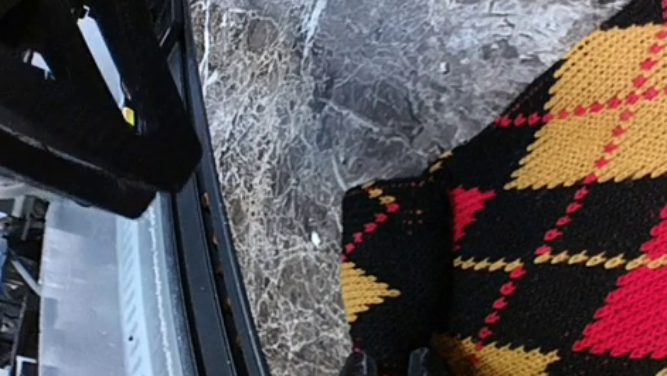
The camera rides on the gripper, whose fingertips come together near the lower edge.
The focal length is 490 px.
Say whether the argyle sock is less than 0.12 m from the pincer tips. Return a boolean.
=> true
